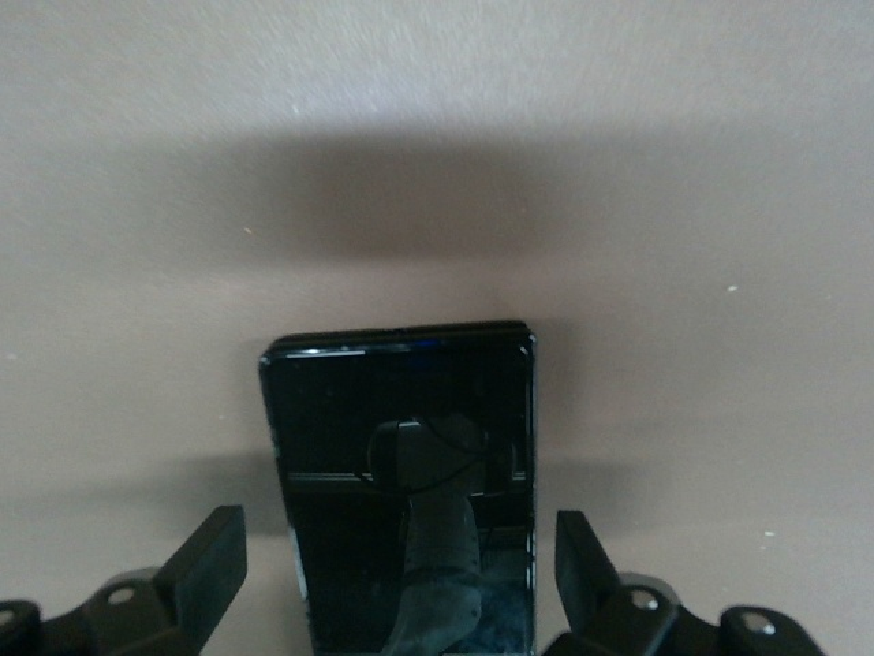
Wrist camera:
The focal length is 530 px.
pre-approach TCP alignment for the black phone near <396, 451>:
0.001 m to the left / 0.029 m up
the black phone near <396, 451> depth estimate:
0.144 m
